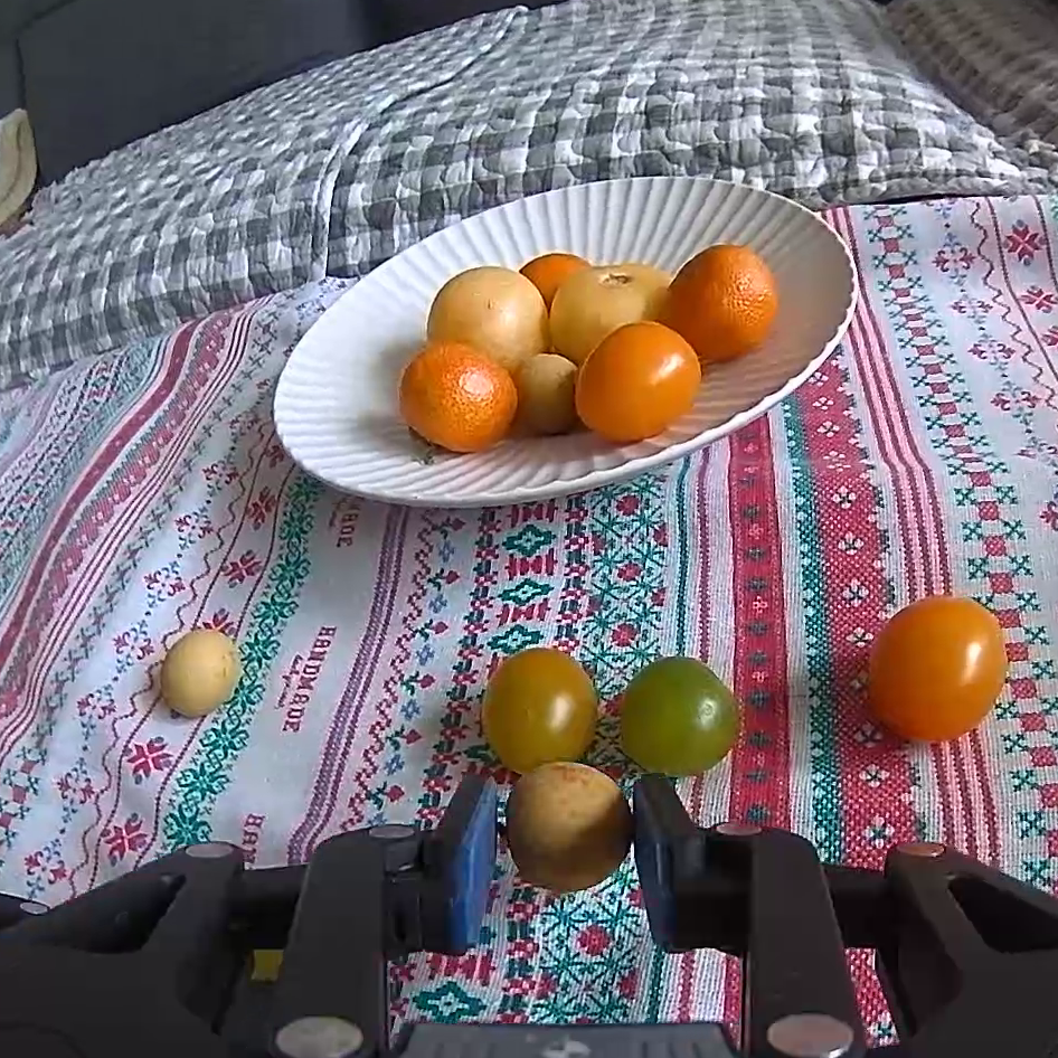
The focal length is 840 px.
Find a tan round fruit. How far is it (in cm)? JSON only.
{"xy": [569, 824], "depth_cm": 12.8}
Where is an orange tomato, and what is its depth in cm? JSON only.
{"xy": [935, 668], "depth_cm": 16.9}
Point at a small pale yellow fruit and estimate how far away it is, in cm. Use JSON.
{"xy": [199, 670], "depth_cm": 24.3}
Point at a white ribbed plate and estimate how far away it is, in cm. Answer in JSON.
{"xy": [345, 379], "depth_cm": 30.4}
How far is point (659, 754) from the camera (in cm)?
18.7
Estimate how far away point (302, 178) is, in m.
0.42
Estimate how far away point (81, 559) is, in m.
0.32
